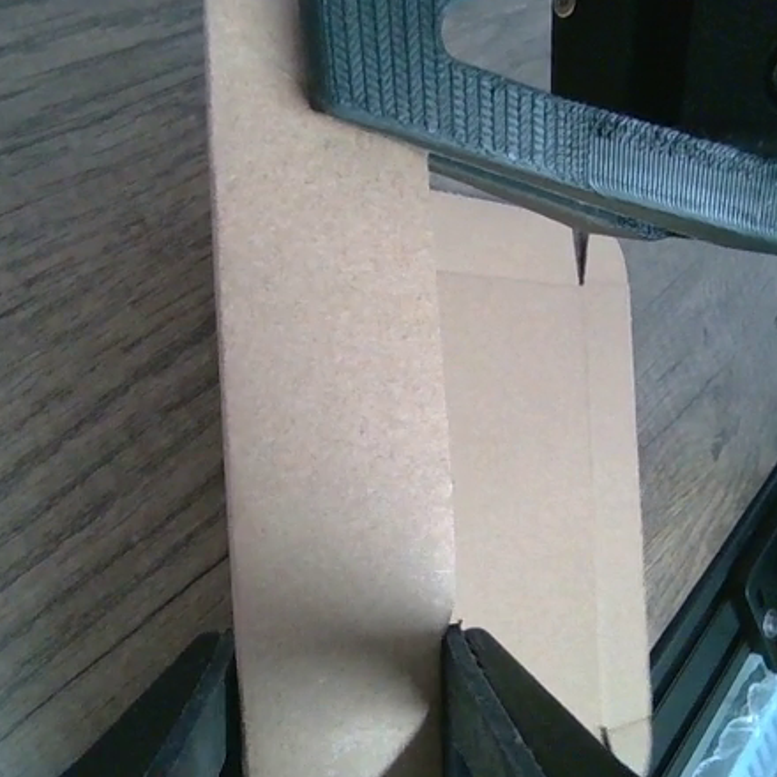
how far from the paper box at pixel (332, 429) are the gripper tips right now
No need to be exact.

3 centimeters.

